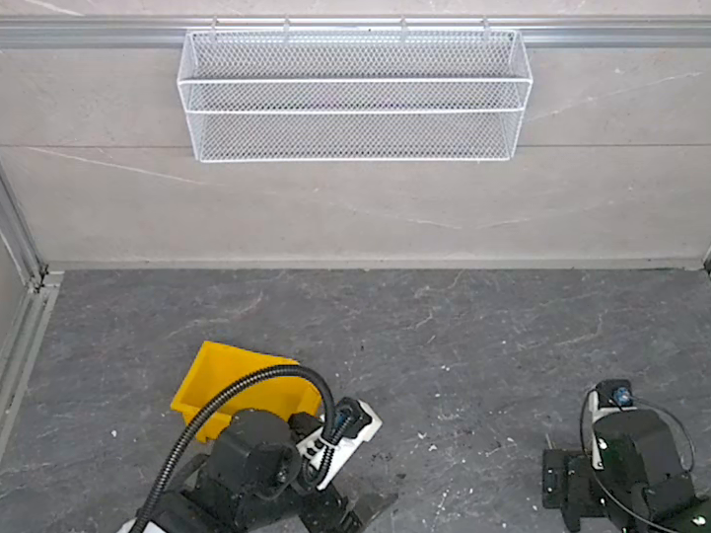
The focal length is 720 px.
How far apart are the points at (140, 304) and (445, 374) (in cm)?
50.9
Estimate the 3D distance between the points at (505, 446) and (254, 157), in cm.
52.8
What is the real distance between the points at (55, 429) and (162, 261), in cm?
37.0
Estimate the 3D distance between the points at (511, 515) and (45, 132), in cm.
86.4
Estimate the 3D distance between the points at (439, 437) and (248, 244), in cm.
48.0
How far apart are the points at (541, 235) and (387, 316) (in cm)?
30.9
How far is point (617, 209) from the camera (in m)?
1.189
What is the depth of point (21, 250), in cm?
122.3
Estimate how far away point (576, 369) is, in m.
1.101
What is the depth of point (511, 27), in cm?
92.3
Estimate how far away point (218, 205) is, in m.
1.176
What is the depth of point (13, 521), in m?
0.944
